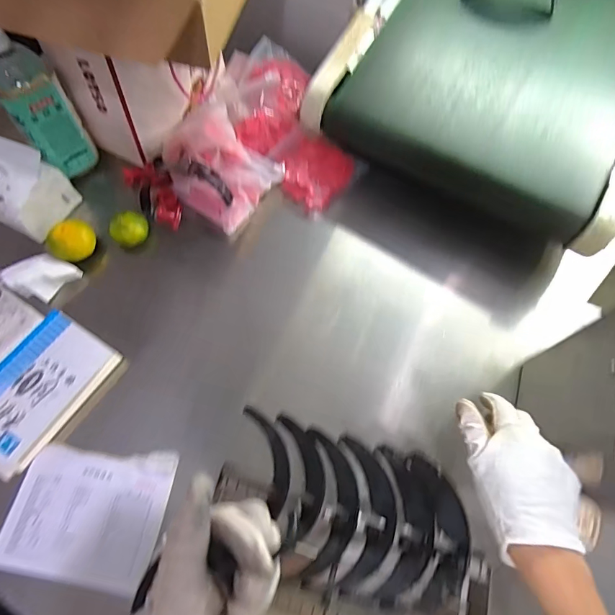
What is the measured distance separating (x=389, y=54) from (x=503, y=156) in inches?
9.56

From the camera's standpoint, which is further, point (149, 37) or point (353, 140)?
point (353, 140)

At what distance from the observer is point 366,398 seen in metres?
0.565

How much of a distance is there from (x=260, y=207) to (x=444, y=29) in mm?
405

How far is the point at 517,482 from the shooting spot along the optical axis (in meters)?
0.329

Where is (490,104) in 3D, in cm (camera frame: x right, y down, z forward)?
(27.1, -30.1, 60.2)

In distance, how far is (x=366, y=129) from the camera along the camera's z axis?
0.632 meters

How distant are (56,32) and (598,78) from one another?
749mm

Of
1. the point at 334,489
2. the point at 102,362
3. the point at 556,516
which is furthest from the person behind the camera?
the point at 102,362

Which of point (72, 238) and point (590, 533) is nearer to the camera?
point (590, 533)

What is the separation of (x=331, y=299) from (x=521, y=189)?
0.312 metres

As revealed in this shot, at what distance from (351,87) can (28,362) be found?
0.605m

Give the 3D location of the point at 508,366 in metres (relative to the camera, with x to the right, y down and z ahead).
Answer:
(0.288, 0.084, 0.589)

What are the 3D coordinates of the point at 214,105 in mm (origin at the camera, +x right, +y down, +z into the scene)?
(-151, -330, 663)

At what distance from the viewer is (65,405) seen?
0.512 metres

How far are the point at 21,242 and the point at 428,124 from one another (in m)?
0.797

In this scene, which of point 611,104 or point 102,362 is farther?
point 611,104

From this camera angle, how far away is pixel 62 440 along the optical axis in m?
0.528

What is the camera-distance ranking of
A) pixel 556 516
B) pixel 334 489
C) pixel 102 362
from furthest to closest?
pixel 102 362 → pixel 334 489 → pixel 556 516

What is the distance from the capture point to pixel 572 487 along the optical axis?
0.339 m

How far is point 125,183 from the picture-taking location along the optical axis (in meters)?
0.682

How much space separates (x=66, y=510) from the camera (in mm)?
484

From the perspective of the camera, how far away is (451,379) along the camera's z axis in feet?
1.899
